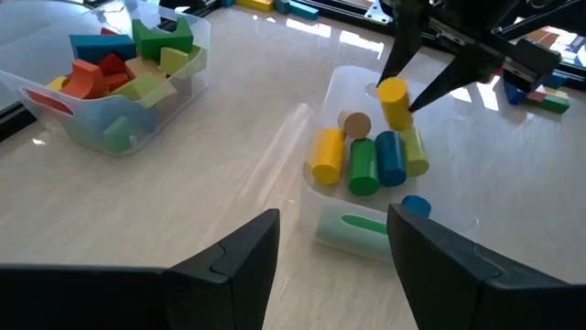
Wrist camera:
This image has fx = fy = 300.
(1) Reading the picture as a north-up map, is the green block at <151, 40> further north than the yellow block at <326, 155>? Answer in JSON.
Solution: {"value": "yes"}
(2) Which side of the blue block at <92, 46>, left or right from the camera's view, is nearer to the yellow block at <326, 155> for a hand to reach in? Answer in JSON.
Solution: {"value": "right"}
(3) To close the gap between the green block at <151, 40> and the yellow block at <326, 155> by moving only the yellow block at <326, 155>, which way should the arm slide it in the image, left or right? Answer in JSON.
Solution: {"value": "left"}
